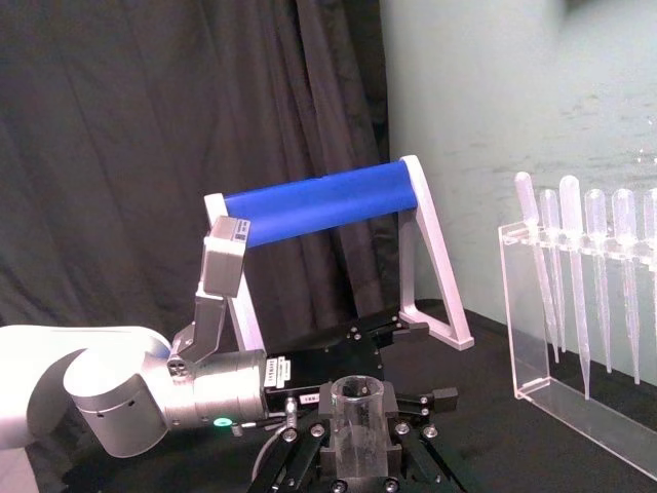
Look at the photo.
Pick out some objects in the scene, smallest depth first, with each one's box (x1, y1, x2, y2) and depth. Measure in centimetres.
- plastic pipette: [612, 189, 640, 384], 29.4 cm
- plastic pipette: [584, 189, 612, 373], 31.4 cm
- plastic pipette: [559, 176, 590, 400], 34.0 cm
- plastic pipette: [540, 189, 566, 363], 35.8 cm
- plastic pipette: [514, 172, 558, 361], 37.3 cm
- blue roll: [225, 161, 417, 248], 50.9 cm
- white plastic stand: [205, 156, 474, 350], 56.8 cm

